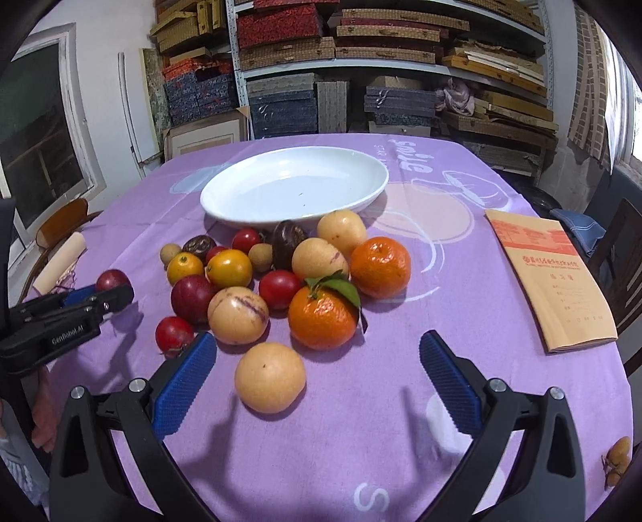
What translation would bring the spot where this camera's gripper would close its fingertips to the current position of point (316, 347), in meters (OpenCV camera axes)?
(-0.001, 0.017, 0.022)

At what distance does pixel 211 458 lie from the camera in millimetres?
106

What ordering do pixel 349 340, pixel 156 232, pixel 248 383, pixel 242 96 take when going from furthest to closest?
pixel 242 96
pixel 156 232
pixel 349 340
pixel 248 383

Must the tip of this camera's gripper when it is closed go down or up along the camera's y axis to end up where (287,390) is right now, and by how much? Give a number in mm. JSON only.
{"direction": "down", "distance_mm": 33}

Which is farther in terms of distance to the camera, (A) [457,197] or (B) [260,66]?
(B) [260,66]

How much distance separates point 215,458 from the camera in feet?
0.35

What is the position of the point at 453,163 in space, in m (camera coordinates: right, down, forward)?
(0.295, -0.219, 0.444)

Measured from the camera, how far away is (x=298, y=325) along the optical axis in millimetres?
149

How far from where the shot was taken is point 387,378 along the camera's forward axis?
145 millimetres

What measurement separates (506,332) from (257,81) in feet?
5.08

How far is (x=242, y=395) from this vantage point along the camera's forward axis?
0.398 ft

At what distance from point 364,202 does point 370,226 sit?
3.5 centimetres

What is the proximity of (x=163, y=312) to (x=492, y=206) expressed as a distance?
0.44 meters

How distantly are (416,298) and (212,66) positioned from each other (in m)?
1.94

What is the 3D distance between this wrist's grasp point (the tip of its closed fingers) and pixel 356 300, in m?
0.04

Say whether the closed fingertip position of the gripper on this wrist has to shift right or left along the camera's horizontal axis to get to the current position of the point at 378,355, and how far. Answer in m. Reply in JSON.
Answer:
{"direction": "right", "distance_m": 0.041}

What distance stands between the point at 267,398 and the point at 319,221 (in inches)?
6.13

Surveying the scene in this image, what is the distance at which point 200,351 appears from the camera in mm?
92

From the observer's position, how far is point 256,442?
0.12 metres

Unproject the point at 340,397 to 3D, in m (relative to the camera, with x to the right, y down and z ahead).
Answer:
(0.015, 0.083, 0.138)

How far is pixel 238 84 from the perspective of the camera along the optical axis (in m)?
1.10

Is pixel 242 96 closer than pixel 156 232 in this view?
No

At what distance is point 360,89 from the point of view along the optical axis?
1162mm

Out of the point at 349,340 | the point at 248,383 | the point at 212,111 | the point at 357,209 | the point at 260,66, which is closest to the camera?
the point at 248,383

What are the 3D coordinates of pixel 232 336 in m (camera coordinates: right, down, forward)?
(-0.057, 0.049, 0.155)

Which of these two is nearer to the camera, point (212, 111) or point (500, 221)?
point (500, 221)

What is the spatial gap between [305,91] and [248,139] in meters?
0.43
